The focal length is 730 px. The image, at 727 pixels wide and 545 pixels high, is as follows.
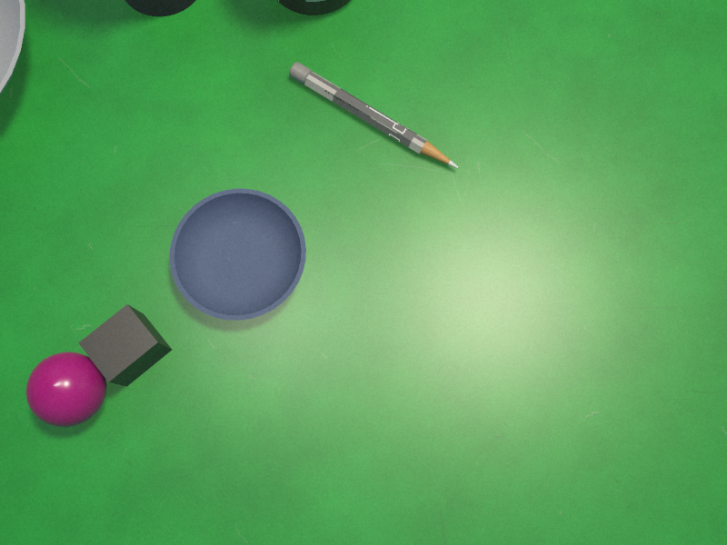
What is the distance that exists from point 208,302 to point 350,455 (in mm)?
124

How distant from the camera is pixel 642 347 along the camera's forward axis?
44.6cm

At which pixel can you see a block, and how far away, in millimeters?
(124, 346), 412 millimeters

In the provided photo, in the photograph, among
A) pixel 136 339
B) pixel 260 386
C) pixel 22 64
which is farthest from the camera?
pixel 22 64

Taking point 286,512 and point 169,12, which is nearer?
point 286,512

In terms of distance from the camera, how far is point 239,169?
0.471 metres

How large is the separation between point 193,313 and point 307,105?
0.155 metres

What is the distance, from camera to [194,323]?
0.448 meters

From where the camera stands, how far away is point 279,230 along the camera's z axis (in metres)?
0.455

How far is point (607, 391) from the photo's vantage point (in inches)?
17.30

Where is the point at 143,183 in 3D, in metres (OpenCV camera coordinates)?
(-0.142, -0.058, 0.469)

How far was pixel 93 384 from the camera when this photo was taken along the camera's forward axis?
408 millimetres

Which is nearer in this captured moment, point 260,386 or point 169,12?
point 260,386

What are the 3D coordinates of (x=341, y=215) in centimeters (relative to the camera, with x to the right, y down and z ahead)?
(-1.4, -3.6, 46.4)

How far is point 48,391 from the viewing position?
39.6cm

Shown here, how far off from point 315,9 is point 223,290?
198 millimetres

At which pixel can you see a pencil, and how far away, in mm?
[366, 113], 470 mm

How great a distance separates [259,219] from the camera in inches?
18.02
